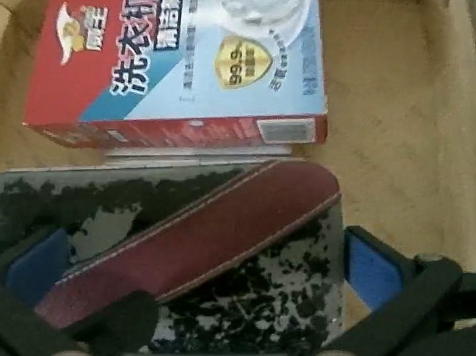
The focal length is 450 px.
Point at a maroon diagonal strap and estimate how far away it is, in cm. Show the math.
Position in the image: (257, 207)
Opposite edges: (170, 217), (206, 280)
Span in pixels = √((206 − 170)² + (280 − 217)²) = 73 px
Physical span ≈ 2.1 cm
Depth = focal length × physical span ÷ span in pixels = 450 × 2.1 ÷ 73 = 12.9 cm
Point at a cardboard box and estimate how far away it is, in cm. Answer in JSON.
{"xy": [190, 42], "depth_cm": 22.6}
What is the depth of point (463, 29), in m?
0.182
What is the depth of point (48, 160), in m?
0.320
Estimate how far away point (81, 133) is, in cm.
24.8
